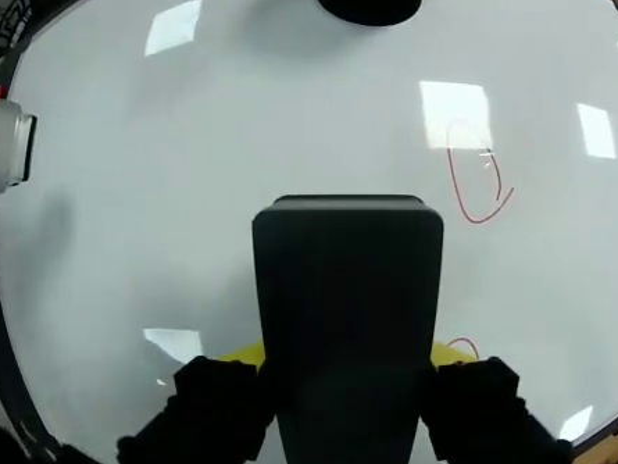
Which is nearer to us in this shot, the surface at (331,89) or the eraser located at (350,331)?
the eraser located at (350,331)
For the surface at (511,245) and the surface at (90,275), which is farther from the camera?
the surface at (90,275)
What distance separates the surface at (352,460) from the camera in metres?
0.083 m
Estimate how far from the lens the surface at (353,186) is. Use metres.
0.173 m
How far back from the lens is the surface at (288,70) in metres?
0.174 m
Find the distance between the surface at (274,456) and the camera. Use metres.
0.184 m
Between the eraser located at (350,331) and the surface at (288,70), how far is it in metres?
0.168 m
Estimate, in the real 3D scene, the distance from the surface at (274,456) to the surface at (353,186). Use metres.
0.216 m
